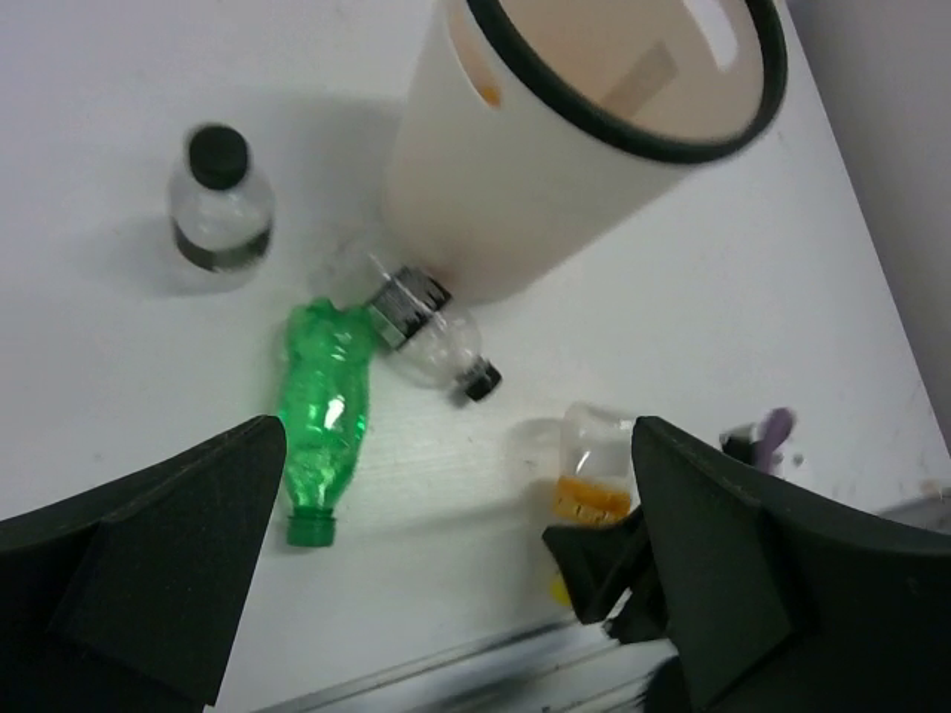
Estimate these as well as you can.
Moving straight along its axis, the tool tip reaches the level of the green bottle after 13.9 cm.
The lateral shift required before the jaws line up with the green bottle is 9.4 cm left.
